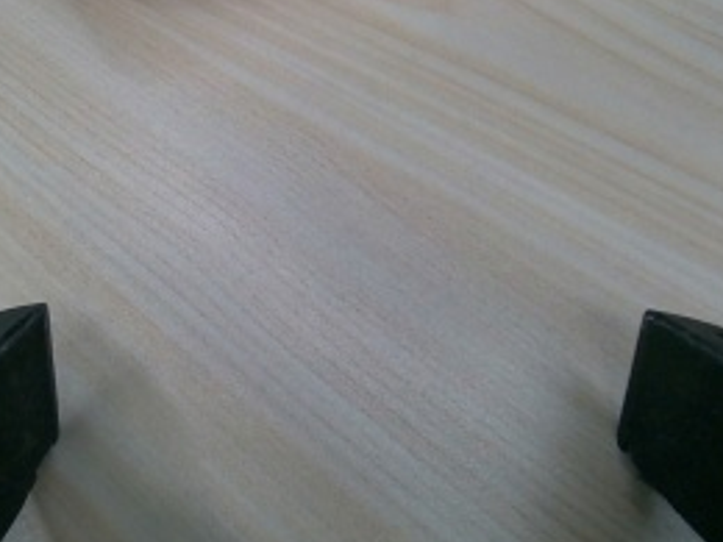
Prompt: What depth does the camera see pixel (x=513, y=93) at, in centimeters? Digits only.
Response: 14.1

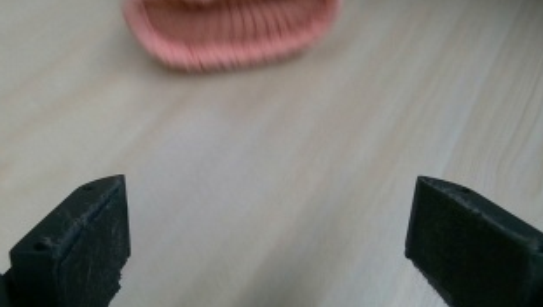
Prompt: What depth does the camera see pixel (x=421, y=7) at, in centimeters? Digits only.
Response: 24.1

